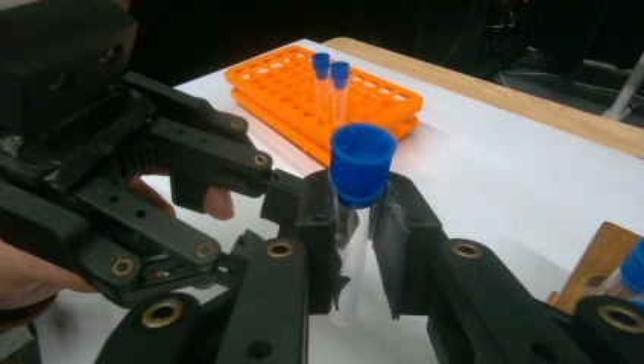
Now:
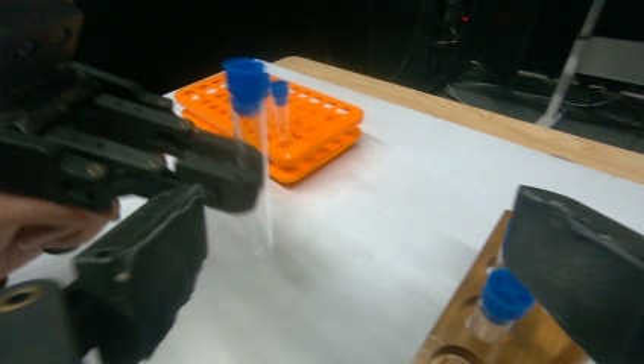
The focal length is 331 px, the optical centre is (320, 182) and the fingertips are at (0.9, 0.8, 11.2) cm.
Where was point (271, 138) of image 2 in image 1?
[323, 123]
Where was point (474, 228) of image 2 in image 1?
[550, 236]
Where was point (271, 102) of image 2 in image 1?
[328, 84]
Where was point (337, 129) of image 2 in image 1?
[395, 117]
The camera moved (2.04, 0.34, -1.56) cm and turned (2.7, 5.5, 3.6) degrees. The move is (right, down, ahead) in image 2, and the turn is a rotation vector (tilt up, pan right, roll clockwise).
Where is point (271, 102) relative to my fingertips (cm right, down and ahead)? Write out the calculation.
Match in image 1: (328, 84)
Lens distortion: small
With the camera's turn undone = (328, 84) rotated by (-2.7, -5.5, -3.6) degrees = (291, 101)
Shift in x = 291 - 271 = 20 px
Pixels from centre = 291 - 320 = -29 px
Depth = (focal length · move right - pixels from centre · move ahead) / shift = (331 · 2.04 - (-29) · (-1.56)) / 20 = (675.24 - 45.24) / 20 = 630 / 20 = 31.5 cm
Right of the camera = (x - centre x) · depth / focal length = (271 - 320) · 31.5 / 331 = -4.7 cm
Down from the camera = (y - centre y) · depth / focal length = (102 - 182) · 31.5 / 331 = -7.6 cm
From the fingertips = (right, down, depth) - fingertips = (-4.7, -7.6, 31.5) - (0.9, 0.8, 11.2) = (-5.6, -8.4, 20.3) cm
Would closing now pinch that exact spot? no
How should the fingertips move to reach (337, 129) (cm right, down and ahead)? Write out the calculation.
Match in image 1: (395, 117)
Lens distortion: small
With the camera's turn undone = (395, 117) rotated by (-2.7, -5.5, -3.6) degrees = (358, 131)
Shift in x = 358 - 337 = 21 px
Pixels from centre = 358 - 320 = 38 px
Depth = (focal length · move right - pixels from centre · move ahead) / shift = (331 · 2.04 - 38 · (-1.56)) / 21 = (675.24 - (-59.28)) / 21 = 734.52 / 21 = 35.0 cm
Right of the camera = (x - centre x) · depth / focal length = (337 - 320) · 35.0 / 331 = 1.8 cm
Down from the camera = (y - centre y) · depth / focal length = (129 - 182) · 35.0 / 331 = -5.6 cm
From the fingertips = (right, down, depth) - fingertips = (1.8, -5.6, 35.0) - (0.9, 0.8, 11.2) = (0.9, -6.4, 23.8) cm
Would closing now pinch that exact spot? no
